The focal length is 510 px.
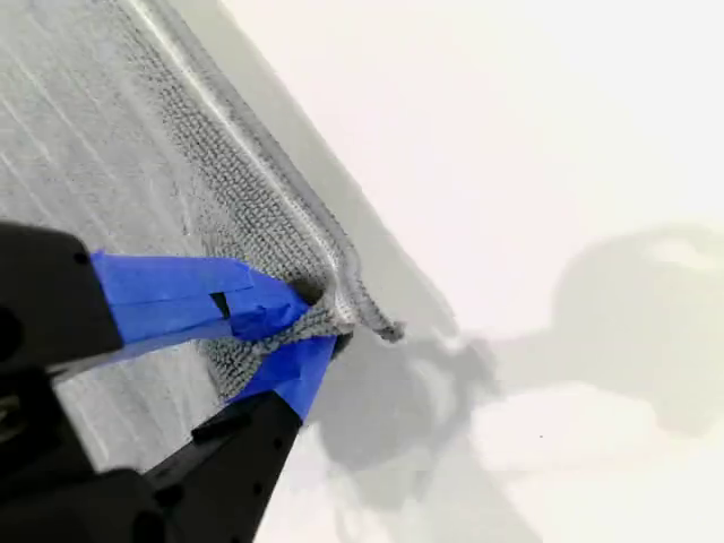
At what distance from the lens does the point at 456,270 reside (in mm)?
160

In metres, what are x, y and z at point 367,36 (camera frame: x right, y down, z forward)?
(0.000, -0.071, 0.155)

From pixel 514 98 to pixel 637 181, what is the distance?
40 mm

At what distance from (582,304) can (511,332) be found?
2.2 cm

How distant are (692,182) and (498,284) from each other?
0.06 metres

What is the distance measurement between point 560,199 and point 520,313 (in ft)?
0.12

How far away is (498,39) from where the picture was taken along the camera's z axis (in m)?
0.14

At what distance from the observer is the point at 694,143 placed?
129mm

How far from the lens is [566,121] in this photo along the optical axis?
0.14 metres

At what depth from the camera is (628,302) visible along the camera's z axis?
145mm

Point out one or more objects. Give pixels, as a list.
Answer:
- towel [92, 137]

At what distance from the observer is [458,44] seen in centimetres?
14.5

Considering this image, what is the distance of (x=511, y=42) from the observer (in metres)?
0.14

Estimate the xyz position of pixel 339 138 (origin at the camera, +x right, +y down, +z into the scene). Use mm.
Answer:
(-8, -43, 165)

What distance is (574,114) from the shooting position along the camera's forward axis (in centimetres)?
13.8
